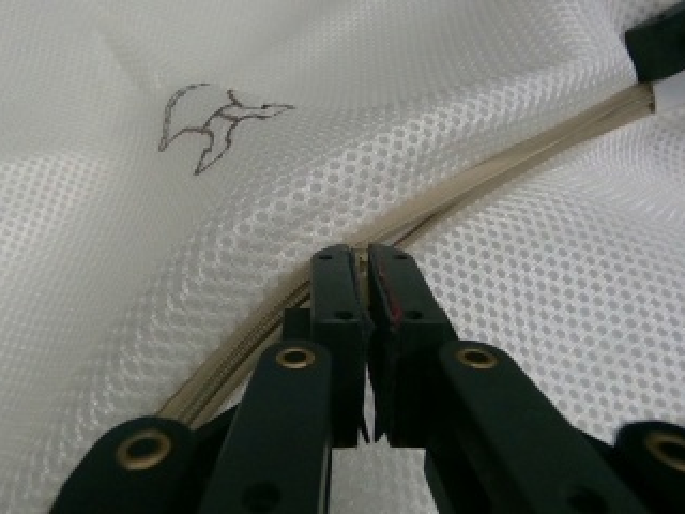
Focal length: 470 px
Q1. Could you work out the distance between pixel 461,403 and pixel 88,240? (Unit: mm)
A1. 177 mm

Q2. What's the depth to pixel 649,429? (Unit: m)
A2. 0.061 m

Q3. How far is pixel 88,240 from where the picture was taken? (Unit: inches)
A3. 7.4 in

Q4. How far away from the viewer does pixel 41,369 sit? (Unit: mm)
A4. 165 mm

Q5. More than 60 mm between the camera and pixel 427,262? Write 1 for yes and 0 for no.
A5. 1

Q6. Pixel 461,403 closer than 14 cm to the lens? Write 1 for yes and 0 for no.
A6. 1

